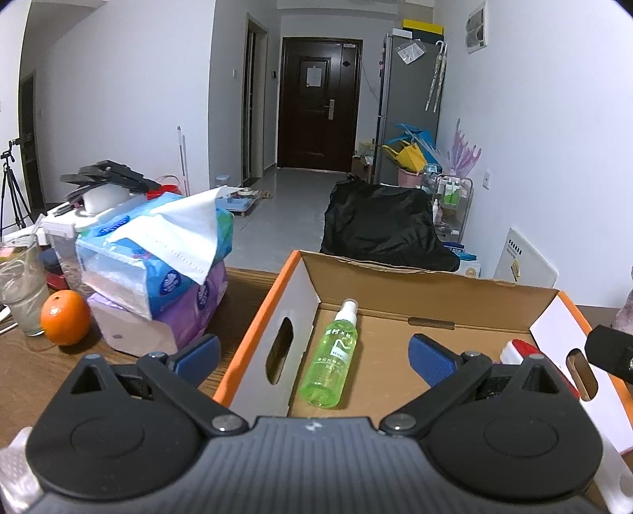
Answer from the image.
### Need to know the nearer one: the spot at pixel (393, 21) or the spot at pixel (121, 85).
the spot at pixel (121, 85)

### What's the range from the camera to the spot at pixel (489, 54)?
~1.22 metres

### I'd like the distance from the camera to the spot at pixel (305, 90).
~3.84 metres

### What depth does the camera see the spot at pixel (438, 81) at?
~2.15 metres

